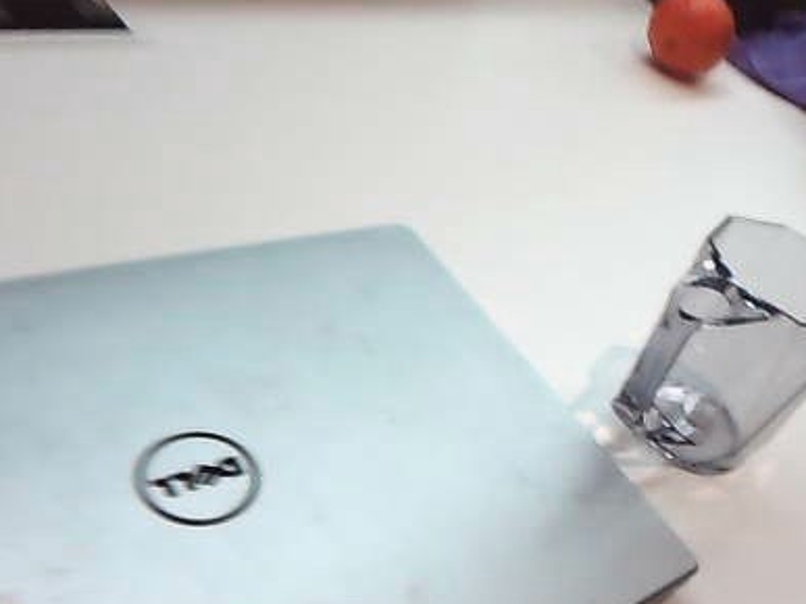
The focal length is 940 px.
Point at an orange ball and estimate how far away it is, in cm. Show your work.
Pixel: (692, 28)
Edge pixels: (652, 10), (728, 48)
Size in the image = √((728 − 652)² + (48 − 10)²) = 85 px
Real size ≈ 7.5 cm
Depth = focal length × real size ÷ size in the image = 940 × 7.5 ÷ 85 = 82.9 cm
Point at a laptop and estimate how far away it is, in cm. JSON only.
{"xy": [234, 469], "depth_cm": 33.4}
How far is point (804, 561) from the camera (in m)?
0.431
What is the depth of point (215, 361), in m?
0.370
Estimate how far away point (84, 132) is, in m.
0.490
